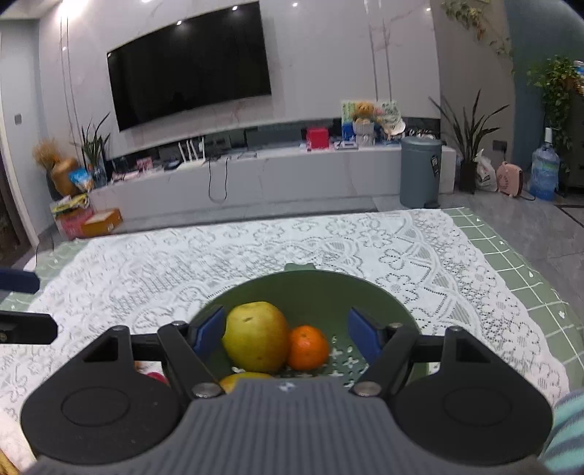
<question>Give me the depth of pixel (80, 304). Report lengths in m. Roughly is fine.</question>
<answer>0.39</answer>
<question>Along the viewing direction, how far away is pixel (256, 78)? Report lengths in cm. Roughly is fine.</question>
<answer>152</answer>
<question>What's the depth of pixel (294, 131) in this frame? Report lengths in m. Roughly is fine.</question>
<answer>1.81</answer>
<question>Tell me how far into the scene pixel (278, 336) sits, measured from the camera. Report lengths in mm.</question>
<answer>224</answer>
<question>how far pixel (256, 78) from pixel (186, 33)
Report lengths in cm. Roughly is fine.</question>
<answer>63</answer>
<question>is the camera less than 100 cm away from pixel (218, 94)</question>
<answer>no</answer>
